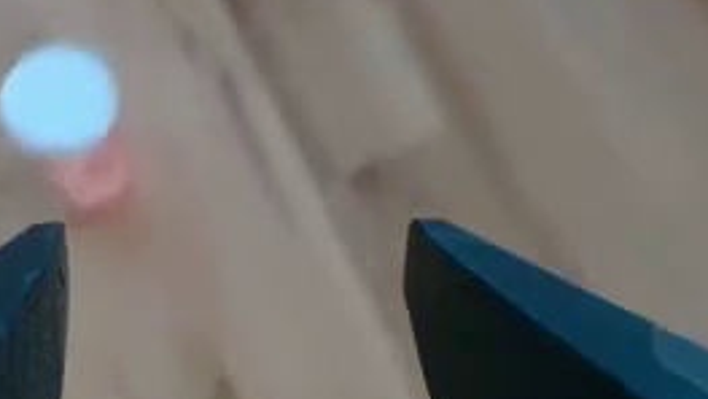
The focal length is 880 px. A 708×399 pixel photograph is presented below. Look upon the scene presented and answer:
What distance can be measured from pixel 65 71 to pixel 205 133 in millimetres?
69

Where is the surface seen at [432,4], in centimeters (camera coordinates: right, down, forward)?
(2.4, -6.2, 28.0)

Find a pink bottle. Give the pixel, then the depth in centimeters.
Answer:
(65, 130), 18.9 centimeters

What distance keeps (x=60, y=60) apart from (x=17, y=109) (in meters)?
0.015

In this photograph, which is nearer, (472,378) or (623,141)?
(472,378)

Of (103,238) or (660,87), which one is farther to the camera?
(660,87)

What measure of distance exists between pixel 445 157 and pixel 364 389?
0.231 feet

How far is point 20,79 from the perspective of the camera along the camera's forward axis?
19.0 centimetres

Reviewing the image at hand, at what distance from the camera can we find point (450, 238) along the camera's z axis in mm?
104

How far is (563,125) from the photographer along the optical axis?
27.3 cm

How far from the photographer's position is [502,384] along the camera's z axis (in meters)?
0.089

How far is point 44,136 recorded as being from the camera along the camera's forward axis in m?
0.187

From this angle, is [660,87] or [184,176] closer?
[184,176]

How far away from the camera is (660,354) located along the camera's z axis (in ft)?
0.257

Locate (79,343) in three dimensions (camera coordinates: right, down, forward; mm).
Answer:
(-75, 40, 234)

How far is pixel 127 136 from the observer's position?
0.830 ft

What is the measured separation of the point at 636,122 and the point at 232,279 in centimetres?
12.7

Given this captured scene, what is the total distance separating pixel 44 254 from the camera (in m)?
0.091
